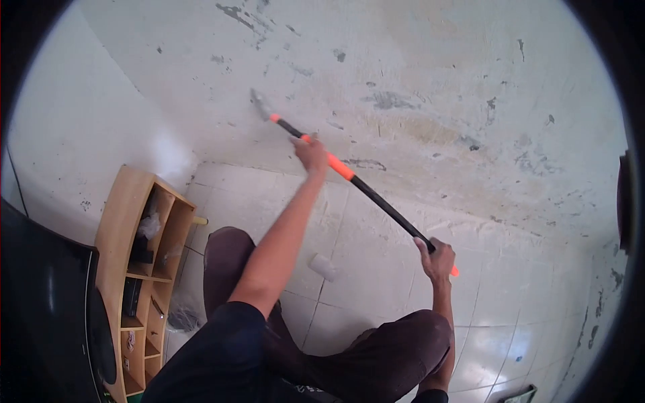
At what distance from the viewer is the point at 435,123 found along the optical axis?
378mm

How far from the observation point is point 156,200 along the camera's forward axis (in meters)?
0.544

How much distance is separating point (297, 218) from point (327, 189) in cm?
40.6

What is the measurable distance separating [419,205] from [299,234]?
0.539 m

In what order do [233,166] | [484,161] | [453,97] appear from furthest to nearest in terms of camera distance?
[233,166] → [484,161] → [453,97]

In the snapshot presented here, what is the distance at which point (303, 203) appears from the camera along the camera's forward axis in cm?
41.3

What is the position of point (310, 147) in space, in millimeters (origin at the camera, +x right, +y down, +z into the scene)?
(-19, -120, 447)

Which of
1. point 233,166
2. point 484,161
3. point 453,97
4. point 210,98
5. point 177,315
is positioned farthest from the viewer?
point 233,166

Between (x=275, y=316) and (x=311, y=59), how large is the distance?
51.8 centimetres

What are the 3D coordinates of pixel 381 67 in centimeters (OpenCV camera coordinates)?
(11.3, -24.2, 30.3)

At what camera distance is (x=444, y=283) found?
0.404 metres

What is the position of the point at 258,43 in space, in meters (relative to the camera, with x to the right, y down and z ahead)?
(-0.119, -0.313, 0.306)

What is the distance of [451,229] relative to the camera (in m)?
0.659

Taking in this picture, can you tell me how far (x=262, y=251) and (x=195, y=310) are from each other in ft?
1.768

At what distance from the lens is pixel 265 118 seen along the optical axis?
1.695 feet

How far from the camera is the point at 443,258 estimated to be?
0.416m

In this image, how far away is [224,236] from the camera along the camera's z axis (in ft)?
1.199

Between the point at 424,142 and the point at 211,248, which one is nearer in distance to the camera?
the point at 211,248

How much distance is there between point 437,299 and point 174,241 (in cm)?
85.3

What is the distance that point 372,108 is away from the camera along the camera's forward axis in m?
0.406

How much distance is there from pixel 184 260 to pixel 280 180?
1.857 feet

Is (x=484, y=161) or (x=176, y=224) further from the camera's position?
(x=176, y=224)
